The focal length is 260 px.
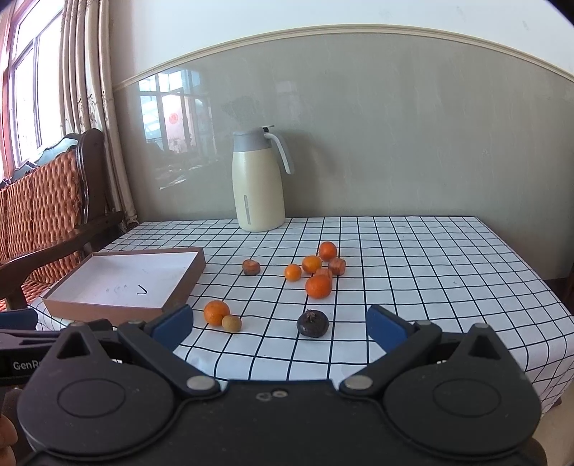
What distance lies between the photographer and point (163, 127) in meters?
0.798

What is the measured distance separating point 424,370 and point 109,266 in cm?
70.0

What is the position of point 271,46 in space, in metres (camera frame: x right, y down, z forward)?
(-0.027, -0.575, 0.627)

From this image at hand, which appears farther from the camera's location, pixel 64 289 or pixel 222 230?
pixel 222 230

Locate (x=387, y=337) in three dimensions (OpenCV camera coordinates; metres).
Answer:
(0.047, 0.042, 0.107)

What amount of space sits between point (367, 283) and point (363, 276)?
0.071 ft

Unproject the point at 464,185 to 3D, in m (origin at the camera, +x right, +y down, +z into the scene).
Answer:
(0.553, -0.176, 0.655)

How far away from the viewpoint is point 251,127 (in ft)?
2.438

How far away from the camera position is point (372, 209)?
2.490 feet

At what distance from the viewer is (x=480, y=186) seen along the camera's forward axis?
641mm

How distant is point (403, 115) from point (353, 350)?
637 mm

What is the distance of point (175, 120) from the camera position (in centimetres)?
78.1

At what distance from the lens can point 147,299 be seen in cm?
46.0

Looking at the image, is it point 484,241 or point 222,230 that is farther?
point 222,230

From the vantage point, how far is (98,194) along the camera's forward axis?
2.655 feet

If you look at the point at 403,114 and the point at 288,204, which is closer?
the point at 403,114

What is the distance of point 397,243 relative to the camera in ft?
1.871

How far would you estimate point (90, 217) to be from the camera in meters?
0.778

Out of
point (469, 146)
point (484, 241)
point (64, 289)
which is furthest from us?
point (469, 146)

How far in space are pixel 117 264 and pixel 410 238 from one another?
28.26 inches

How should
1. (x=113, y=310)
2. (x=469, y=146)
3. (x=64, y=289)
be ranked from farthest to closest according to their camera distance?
(x=469, y=146) > (x=64, y=289) > (x=113, y=310)

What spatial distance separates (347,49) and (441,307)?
0.686 m

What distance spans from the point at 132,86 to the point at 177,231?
58.8cm
